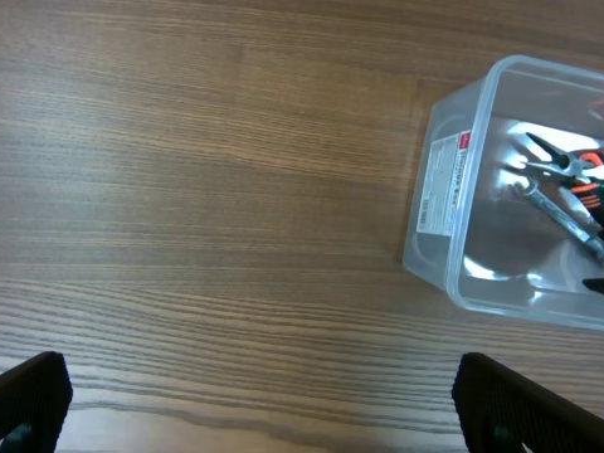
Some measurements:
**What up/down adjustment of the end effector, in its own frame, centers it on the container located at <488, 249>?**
Down 0.124 metres.

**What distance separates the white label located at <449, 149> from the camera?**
0.331 metres.

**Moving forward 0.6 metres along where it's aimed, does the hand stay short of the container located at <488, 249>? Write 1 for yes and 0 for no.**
0

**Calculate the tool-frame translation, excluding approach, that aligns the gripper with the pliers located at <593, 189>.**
Right 0.320 metres / down 0.067 metres.

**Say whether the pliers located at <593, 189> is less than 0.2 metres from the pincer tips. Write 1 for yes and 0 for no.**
0

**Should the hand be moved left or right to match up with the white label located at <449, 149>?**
Right.

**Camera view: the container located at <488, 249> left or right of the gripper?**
Right.

